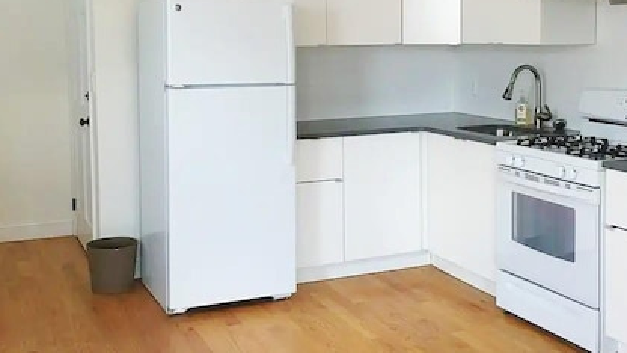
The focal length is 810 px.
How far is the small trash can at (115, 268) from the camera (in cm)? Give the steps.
Endpoints: (113, 236), (113, 293)
True span ≈ 31.3 cm
Span in pixels = 293 − 236 = 57 px
Distance from the camera = focal length × true span / span in pixels = 810 × 31.3 / 57 = 444.8 cm
